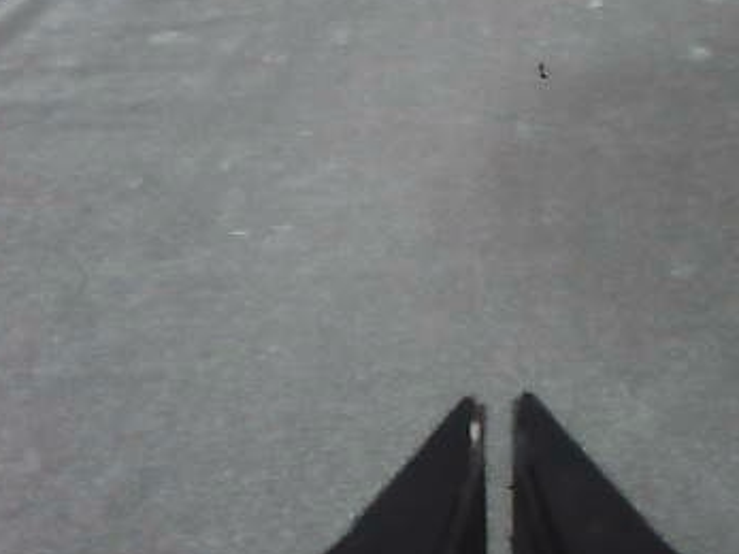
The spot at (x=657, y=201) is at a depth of 0.362 meters.
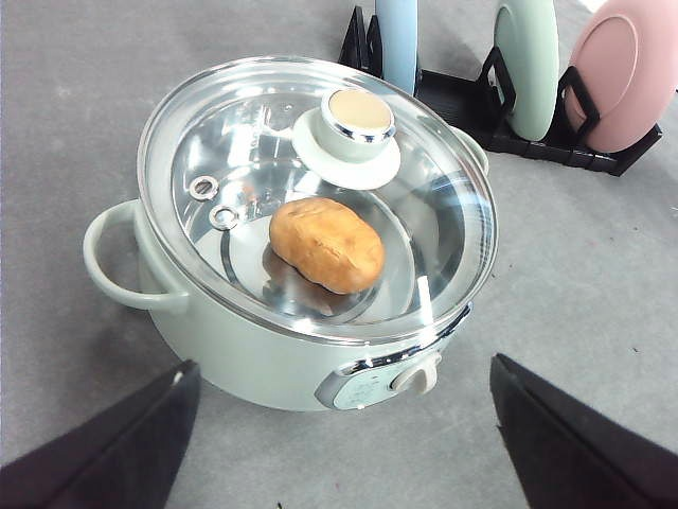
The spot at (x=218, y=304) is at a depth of 0.259 meters.
